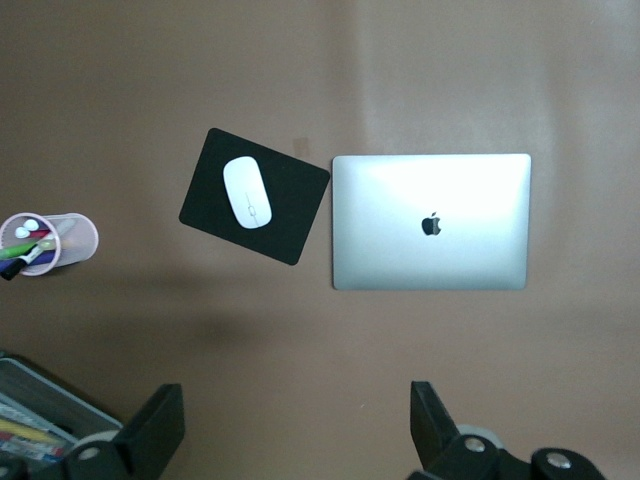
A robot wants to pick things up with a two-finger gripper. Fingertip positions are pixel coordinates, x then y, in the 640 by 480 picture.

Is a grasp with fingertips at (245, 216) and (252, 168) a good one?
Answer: No

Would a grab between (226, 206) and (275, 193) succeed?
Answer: Yes

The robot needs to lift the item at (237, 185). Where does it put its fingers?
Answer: [[225, 199], [271, 186]]

